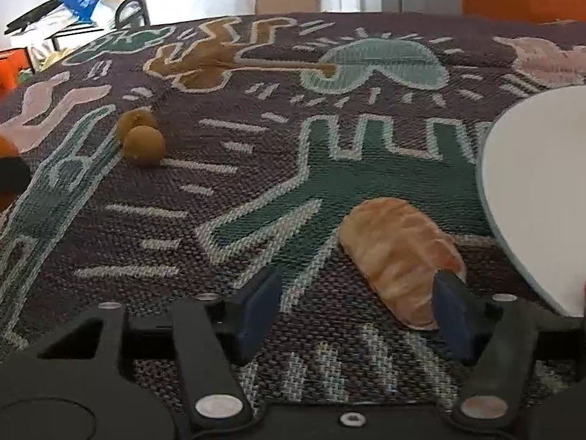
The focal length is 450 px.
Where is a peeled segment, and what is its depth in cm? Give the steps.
Location: (398, 256)
Edges: (372, 290), (436, 225)
Size in the image = √((436 - 372)² + (290 - 225)²) = 91 px
Actual size ≈ 3.7 cm
Distance = focal length · actual size / size in the image = 450 · 3.7 / 91 = 18.3 cm
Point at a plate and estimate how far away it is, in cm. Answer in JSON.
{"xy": [552, 157], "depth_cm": 22.6}
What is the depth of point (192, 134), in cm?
29.1
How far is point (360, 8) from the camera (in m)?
1.62
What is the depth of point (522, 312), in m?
0.09
